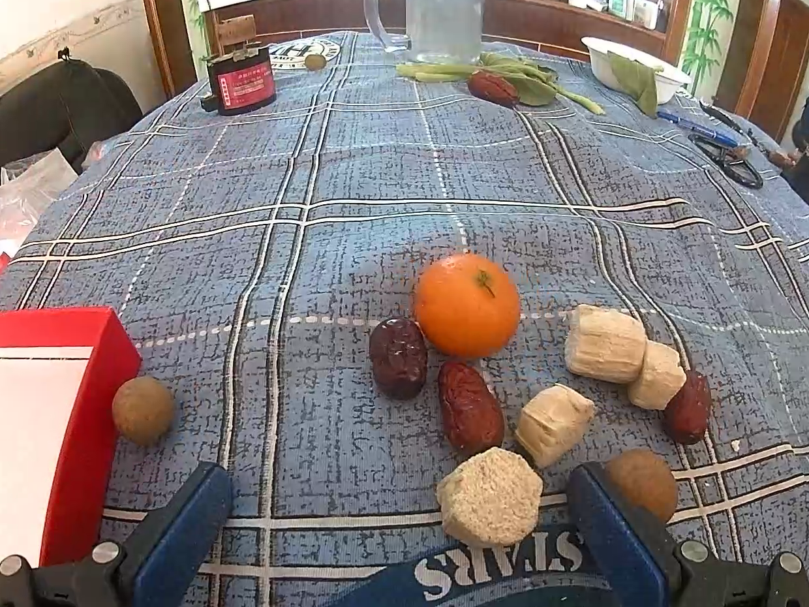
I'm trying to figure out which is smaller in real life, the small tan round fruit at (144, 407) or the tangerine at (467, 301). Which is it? the small tan round fruit
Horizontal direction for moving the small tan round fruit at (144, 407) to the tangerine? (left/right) right
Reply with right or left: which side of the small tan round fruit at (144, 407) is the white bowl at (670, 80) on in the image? right
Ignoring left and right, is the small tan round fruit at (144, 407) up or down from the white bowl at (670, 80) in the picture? down
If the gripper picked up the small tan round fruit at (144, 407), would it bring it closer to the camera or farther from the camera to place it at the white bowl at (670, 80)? farther
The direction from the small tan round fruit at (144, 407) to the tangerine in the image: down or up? up
